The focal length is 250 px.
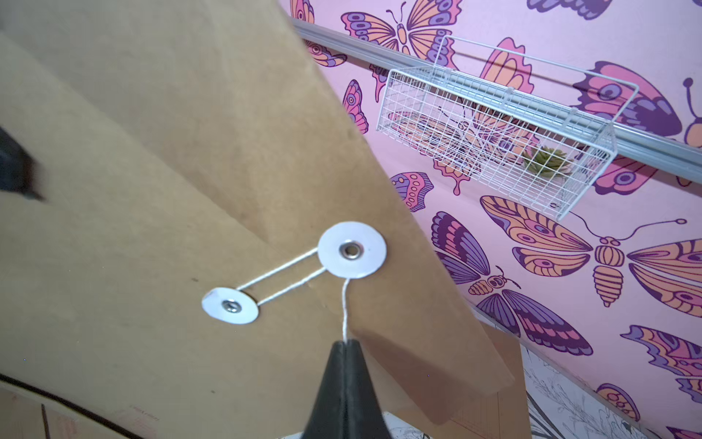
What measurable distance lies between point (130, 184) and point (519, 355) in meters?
0.660

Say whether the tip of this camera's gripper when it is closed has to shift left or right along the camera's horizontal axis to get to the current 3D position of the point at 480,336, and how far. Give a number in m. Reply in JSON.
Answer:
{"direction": "right", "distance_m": 0.056}

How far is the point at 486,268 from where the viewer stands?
0.550 m

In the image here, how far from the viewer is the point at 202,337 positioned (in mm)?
128

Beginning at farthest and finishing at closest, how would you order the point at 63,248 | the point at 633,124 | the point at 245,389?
the point at 633,124 → the point at 245,389 → the point at 63,248

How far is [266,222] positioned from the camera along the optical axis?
83 millimetres

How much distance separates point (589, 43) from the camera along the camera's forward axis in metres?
0.342

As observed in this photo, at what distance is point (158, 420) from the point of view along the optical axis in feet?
0.675

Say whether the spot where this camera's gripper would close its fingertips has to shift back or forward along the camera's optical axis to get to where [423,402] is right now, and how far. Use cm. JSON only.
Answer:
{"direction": "forward", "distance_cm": 3.5}

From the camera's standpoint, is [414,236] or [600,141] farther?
[600,141]

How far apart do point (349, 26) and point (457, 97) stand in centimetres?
28.4

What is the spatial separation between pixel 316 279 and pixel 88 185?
0.084 metres

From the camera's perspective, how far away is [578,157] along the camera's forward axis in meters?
0.388

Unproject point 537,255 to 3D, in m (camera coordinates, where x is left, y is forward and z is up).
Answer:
(-0.374, 0.478, -0.073)

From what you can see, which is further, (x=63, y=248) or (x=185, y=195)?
(x=63, y=248)

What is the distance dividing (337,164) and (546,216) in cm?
52.6

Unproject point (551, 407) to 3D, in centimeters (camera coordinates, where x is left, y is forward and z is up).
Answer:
(-37.5, 44.7, -32.6)

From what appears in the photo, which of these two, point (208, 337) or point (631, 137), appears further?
point (631, 137)

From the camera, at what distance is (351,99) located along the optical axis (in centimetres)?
61.3

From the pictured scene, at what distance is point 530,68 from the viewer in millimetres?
389

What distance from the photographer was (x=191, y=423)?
200mm

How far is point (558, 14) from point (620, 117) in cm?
16.2

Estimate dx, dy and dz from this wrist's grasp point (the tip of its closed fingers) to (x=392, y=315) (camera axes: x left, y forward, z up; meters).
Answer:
(-0.019, 0.006, 0.012)

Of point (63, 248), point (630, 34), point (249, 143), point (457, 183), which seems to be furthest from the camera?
point (457, 183)

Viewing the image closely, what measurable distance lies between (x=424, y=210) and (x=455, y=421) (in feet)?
1.239

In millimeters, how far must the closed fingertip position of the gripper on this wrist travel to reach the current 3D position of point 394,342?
26

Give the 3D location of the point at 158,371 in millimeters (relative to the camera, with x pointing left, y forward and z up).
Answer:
(118, 156, -93)
